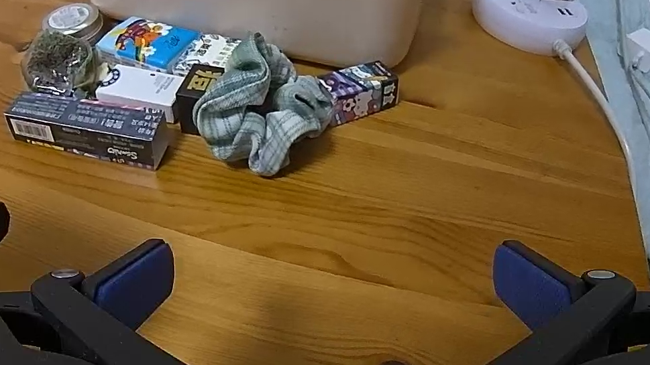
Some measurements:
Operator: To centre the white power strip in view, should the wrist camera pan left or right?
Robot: Right.
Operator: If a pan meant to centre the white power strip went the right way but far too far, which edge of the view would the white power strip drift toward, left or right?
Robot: Left.
